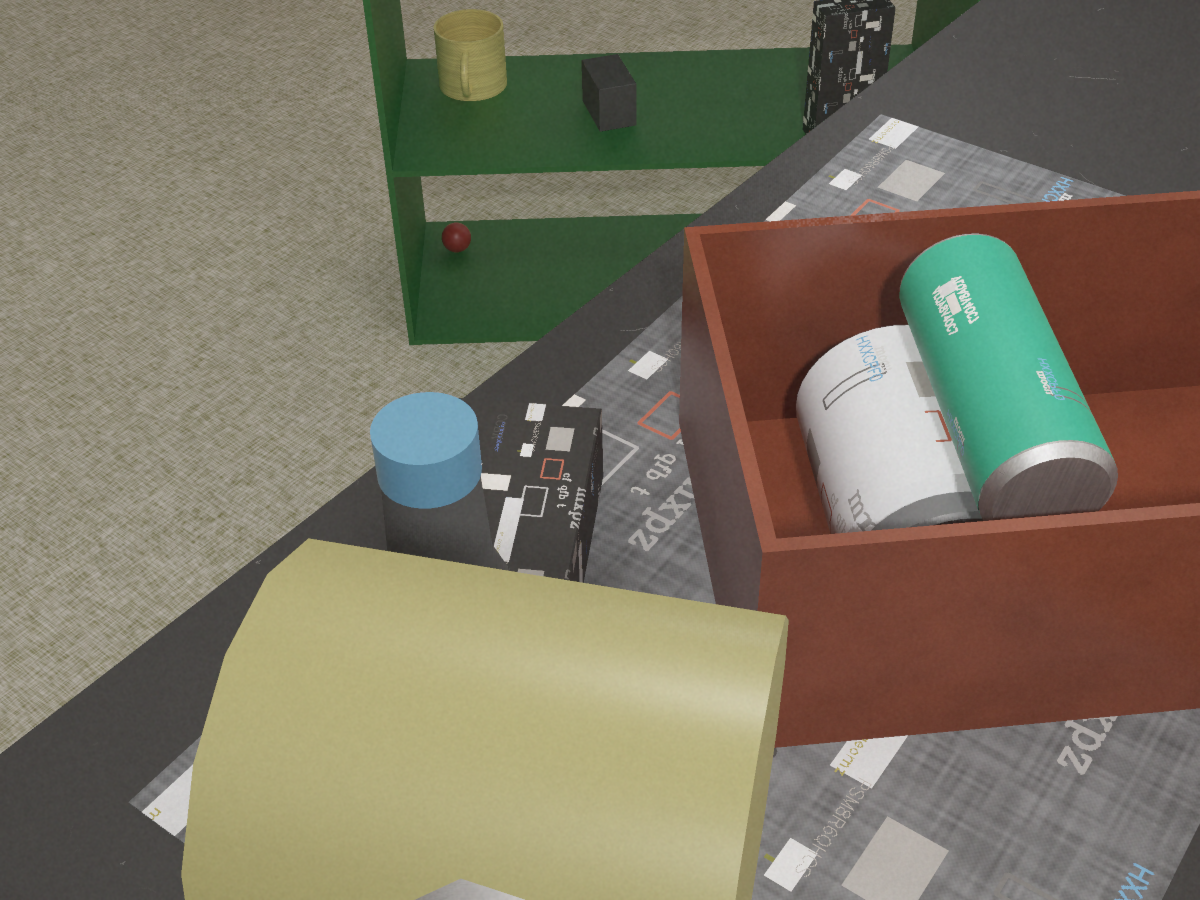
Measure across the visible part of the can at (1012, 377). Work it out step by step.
True size ≈ 5.2 cm
Edges: (939, 406), (1065, 358)
Size in pixels = √((1065 − 939)² + (406 − 358)²) = 135 px
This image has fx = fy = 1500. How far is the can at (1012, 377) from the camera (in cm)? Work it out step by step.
Distance = focal length × true size ÷ size in pixels = 1500 × 5.2 ÷ 135 = 57.8 cm
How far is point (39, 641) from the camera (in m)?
1.670
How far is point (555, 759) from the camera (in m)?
0.234
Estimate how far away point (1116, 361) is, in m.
0.751
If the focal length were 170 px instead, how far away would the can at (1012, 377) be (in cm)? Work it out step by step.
Distance = focal length × true size ÷ size in pixels = 170 × 5.2 ÷ 135 = 6.5 cm
